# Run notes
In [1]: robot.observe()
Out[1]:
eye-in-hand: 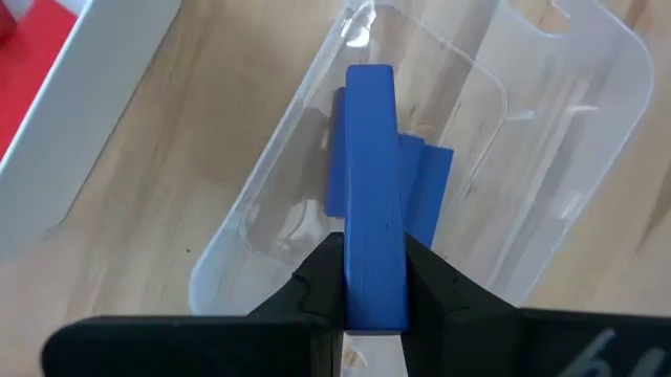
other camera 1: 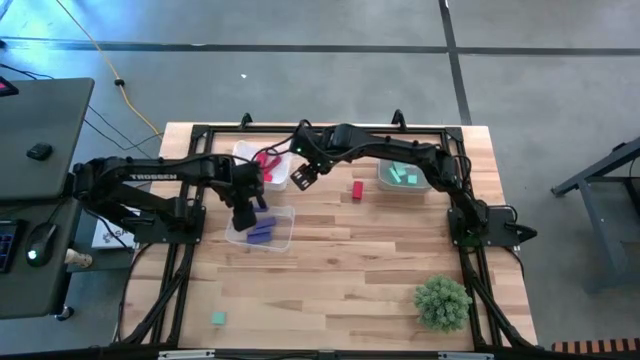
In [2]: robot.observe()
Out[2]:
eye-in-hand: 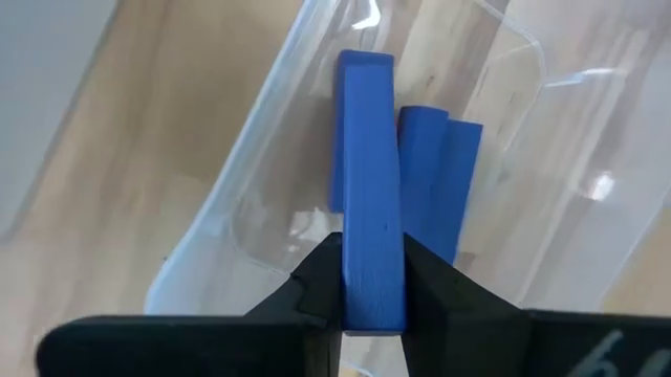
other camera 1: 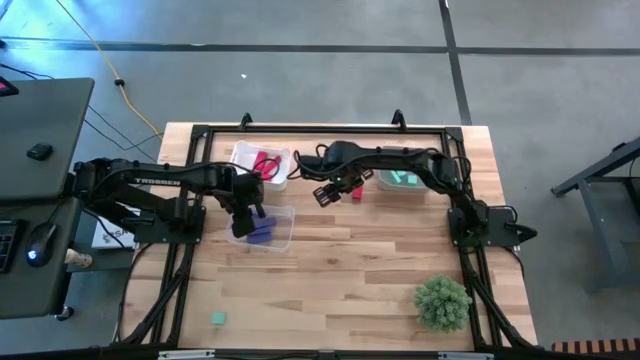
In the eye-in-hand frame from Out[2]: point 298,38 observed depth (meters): 0.165
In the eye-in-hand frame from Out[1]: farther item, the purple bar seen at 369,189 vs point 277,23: point 277,23
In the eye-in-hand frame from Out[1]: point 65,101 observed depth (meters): 0.127
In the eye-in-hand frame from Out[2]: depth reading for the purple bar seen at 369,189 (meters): 0.084
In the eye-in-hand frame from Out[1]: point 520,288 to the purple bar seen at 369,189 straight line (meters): 0.231
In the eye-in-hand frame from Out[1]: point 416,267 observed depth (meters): 0.080
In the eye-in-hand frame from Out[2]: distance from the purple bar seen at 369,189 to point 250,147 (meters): 0.104
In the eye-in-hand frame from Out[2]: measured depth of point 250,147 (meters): 0.172
